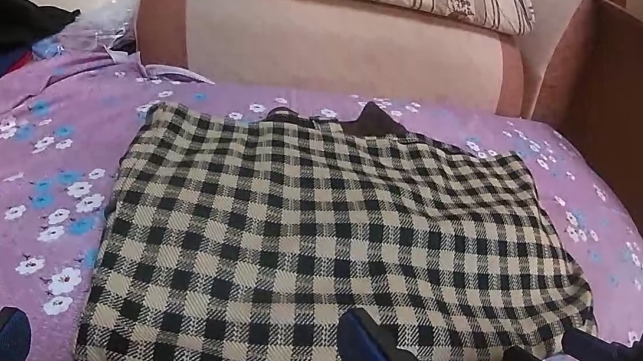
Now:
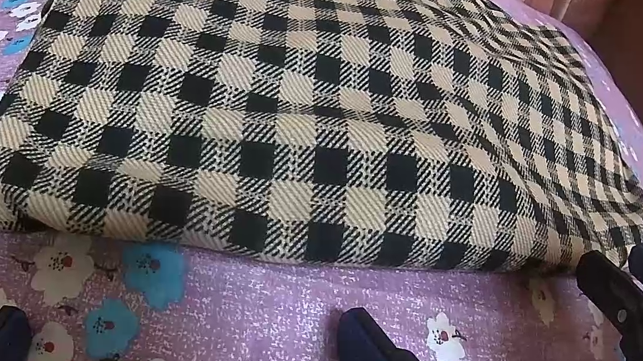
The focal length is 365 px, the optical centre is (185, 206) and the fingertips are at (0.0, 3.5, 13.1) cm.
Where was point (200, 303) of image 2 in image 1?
out of view
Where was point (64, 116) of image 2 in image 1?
[137, 304]
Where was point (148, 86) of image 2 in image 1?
[191, 288]
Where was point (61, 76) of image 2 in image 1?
[131, 274]
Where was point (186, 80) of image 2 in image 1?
[215, 282]
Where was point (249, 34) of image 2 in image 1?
[255, 242]
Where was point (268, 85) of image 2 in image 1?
[266, 282]
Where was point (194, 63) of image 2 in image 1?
[220, 271]
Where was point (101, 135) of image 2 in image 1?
[162, 318]
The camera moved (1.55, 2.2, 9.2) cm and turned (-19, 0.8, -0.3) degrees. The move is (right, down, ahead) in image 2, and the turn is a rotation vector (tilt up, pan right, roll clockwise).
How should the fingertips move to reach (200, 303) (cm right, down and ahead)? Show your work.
In image 1: out of view, so can't triangulate
Estimated depth: about 11.6 cm
Right of the camera = (x - centre x) * depth / focal length = (200 - 185) * 11.6 / 365 = 0.5 cm
Down from the camera = (y - centre y) * depth / focal length = (303 - 206) * 11.6 / 365 = 3.1 cm
Offset = (right, down, depth) - fingertips = (0.5, 3.1, 11.6) - (0.0, 3.5, 13.1) = (0.5, -0.4, -1.5) cm
Between the fingers? yes
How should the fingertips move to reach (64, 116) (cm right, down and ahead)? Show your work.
In image 1: (137, 304)
Lens distortion: too large to triangulate
Estimated depth: about 13.9 cm
Right of the camera: about -4.9 cm
Down from the camera: about -3.7 cm
Offset = (right, down, depth) - fingertips = (-4.9, -3.7, 13.9) - (0.0, 3.5, 13.1) = (-4.9, -7.2, 0.8) cm
Between the fingers? no
